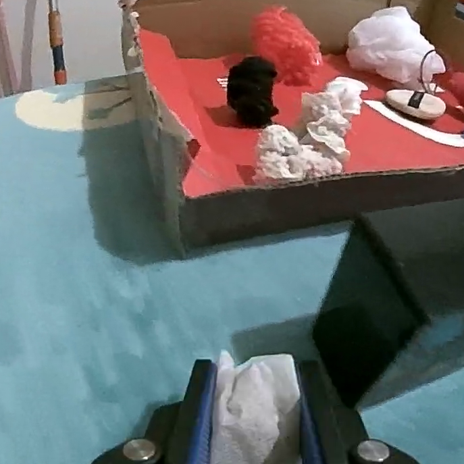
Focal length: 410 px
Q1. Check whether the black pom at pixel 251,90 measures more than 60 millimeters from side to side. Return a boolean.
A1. false

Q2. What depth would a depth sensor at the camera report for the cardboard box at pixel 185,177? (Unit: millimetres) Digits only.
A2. 166

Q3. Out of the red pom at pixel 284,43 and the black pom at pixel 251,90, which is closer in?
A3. black pom

